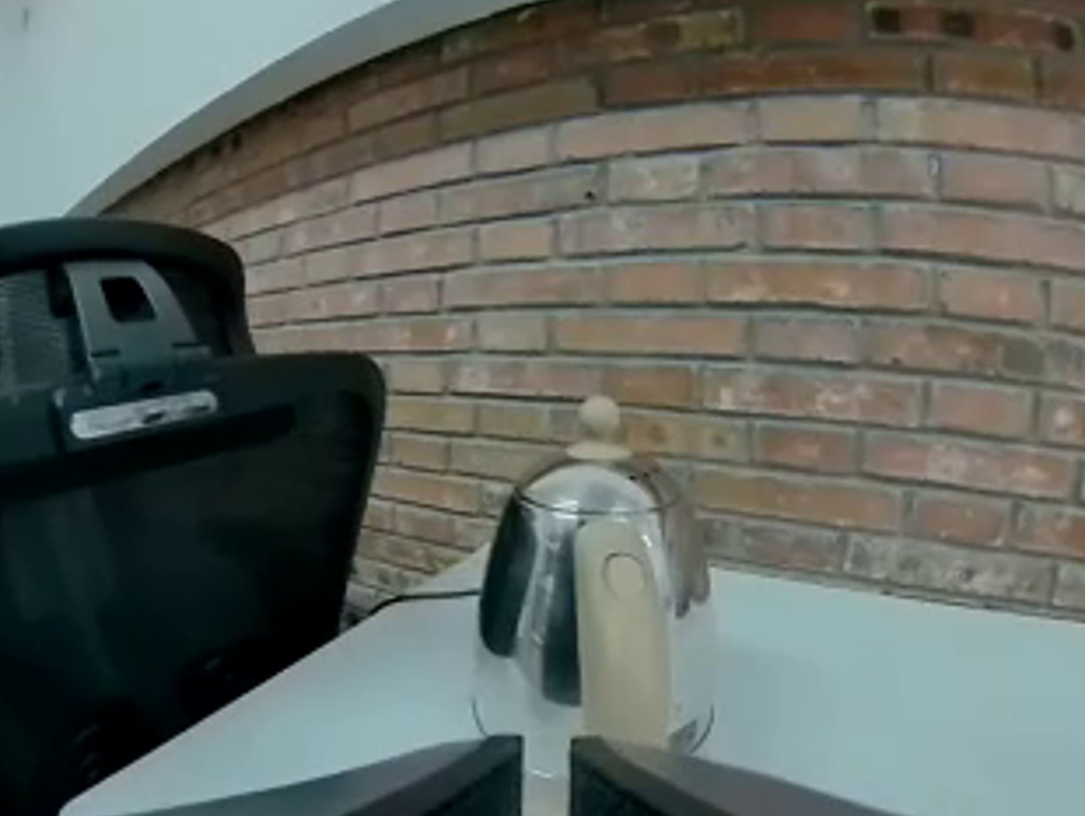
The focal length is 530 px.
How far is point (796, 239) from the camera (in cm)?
51.5
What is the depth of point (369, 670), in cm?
43.6
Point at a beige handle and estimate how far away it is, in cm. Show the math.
Location: (621, 611)
Opposite edges: (578, 634), (662, 630)
Size in pixels = √((662 - 578)² + (634 - 630)²) = 84 px
Real size ≈ 3.3 cm
Depth = focal length × real size / size in pixels = 530 × 3.3 / 84 = 20.8 cm
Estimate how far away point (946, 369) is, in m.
0.476
